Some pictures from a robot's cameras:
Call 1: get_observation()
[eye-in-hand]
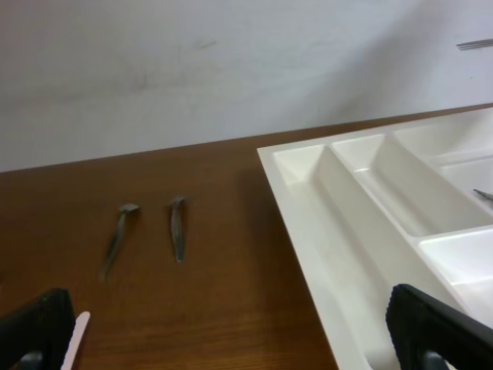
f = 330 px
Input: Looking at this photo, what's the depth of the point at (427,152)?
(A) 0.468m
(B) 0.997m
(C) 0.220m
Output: (A) 0.468m
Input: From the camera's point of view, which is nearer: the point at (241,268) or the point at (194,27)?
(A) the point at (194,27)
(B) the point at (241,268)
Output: (B) the point at (241,268)
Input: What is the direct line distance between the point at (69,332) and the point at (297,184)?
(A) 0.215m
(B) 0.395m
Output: (B) 0.395m
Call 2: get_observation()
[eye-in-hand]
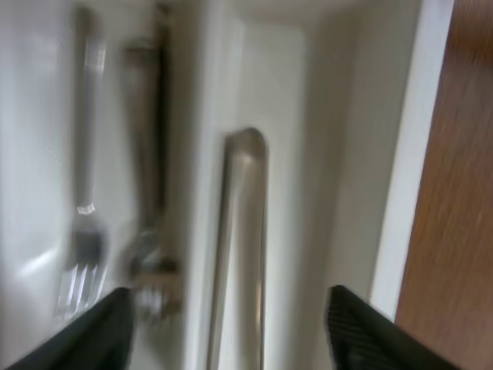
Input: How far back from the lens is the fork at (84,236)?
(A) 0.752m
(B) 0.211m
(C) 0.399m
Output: (B) 0.211m
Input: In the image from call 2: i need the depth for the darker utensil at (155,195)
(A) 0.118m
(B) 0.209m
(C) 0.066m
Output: (B) 0.209m
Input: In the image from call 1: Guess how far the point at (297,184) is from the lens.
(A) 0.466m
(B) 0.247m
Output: (A) 0.466m
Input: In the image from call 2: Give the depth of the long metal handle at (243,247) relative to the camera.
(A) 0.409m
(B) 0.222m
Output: (B) 0.222m
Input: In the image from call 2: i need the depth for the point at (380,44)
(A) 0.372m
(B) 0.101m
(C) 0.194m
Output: (C) 0.194m
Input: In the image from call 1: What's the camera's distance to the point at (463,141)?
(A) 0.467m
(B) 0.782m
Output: (A) 0.467m
